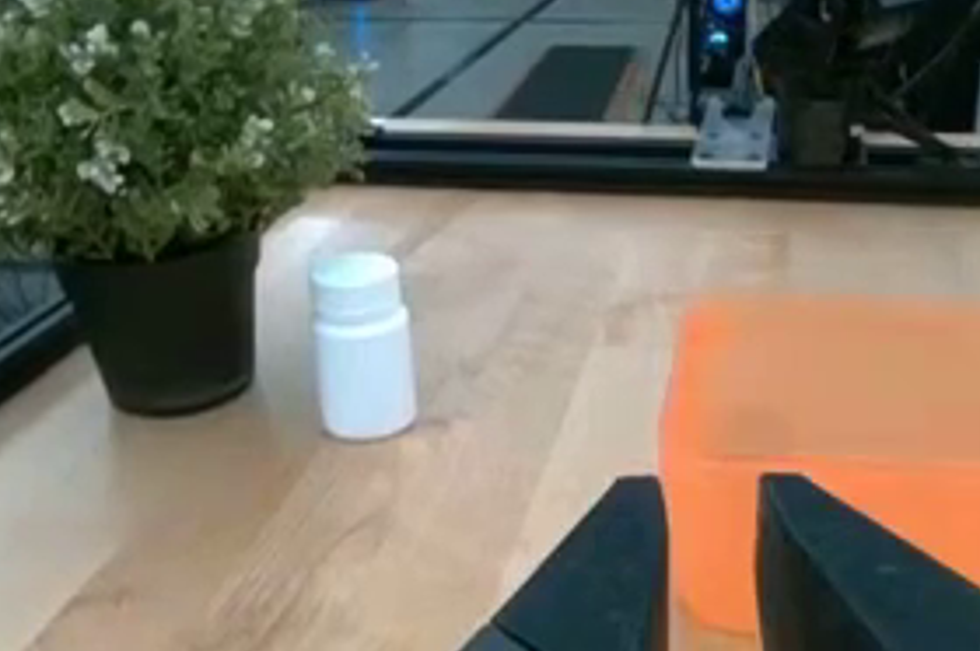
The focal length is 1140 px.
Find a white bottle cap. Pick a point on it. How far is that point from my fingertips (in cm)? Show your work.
Where the fingertips would meet: at (703, 512), depth ≈ 11.0 cm
White bottle cap: at (358, 278), depth ≈ 44.2 cm
Ahead = object depth - fingertip depth = 44.2 - 11.0 = 33.2 cm
Right of the fingertips ≈ -10.3 cm
Down from the fingertips ≈ -3.3 cm
Straight-line distance = √(ahead² + right² + down²) = √(33.2² + (-10.3)² + (-3.3)²) = 34.9 cm
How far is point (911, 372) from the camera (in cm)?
42.0
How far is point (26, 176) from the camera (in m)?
0.40
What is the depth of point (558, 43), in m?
3.63
